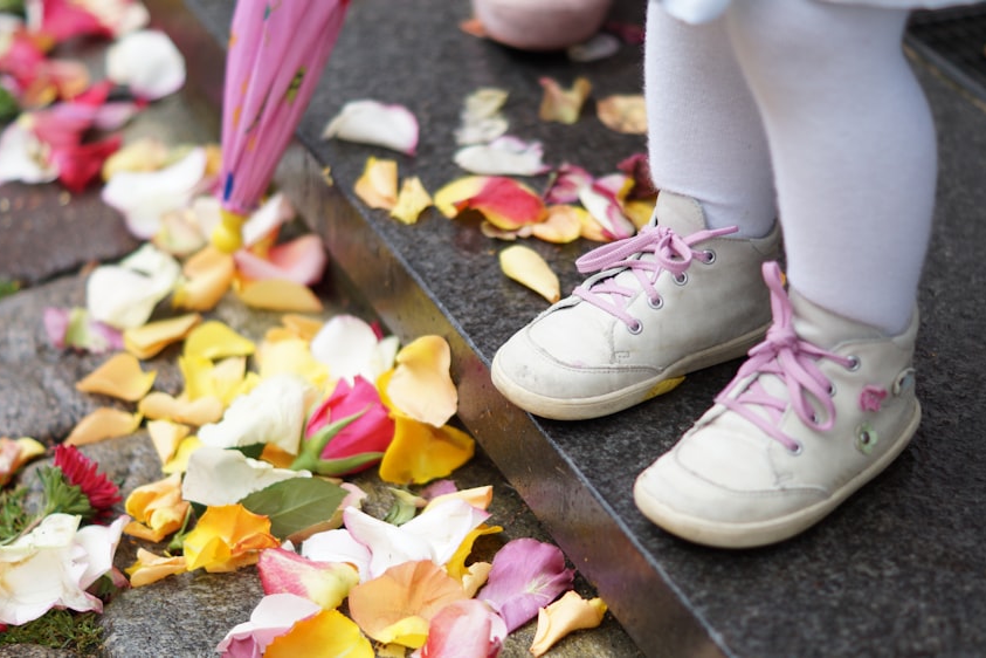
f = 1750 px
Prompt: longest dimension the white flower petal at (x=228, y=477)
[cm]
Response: 6.2

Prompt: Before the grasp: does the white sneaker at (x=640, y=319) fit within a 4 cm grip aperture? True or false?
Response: false

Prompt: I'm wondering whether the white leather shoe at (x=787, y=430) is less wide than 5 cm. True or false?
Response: false

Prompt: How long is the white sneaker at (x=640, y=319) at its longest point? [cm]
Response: 14.5

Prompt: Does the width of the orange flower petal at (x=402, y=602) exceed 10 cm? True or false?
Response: false

